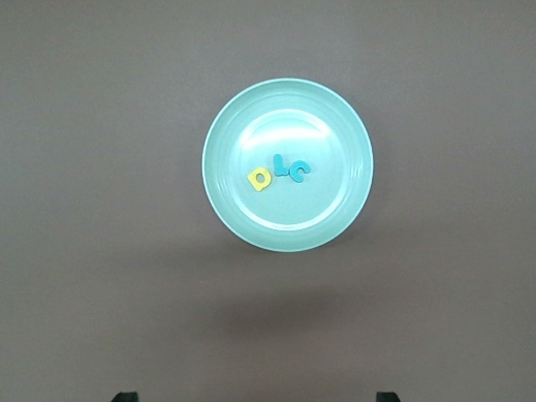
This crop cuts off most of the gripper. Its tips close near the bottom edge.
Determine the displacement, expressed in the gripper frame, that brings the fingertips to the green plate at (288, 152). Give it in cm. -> 1.5cm to the right; 15.0cm up; 33.0cm forward
